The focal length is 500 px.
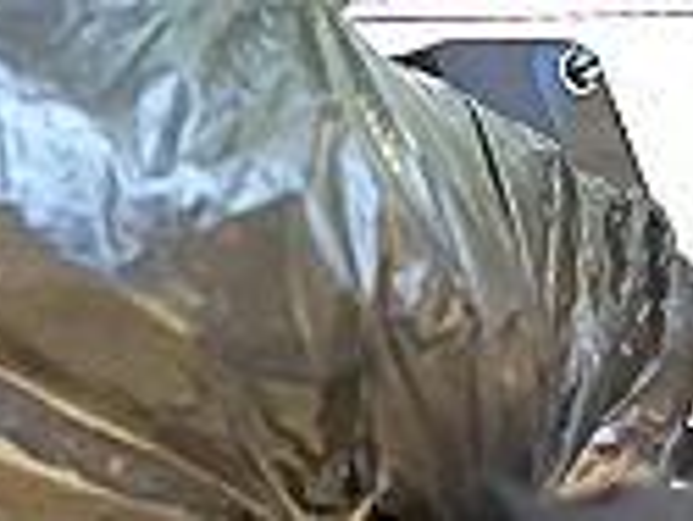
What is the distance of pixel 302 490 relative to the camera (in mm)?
130

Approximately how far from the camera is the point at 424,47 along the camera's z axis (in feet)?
1.859

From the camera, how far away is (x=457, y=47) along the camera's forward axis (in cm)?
55.8

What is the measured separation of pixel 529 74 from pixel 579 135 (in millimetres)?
91

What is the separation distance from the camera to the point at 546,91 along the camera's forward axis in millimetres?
584

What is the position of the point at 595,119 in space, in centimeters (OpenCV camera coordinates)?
(29.3, -16.7, 60.0)

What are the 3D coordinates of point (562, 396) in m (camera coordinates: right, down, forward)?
(0.058, 0.037, 0.138)

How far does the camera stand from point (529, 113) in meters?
0.571

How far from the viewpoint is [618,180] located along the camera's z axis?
0.598 metres

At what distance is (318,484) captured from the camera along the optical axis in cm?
13.1

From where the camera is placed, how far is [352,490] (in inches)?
5.23

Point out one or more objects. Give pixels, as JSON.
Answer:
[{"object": "trash bag", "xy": [185, 252]}]
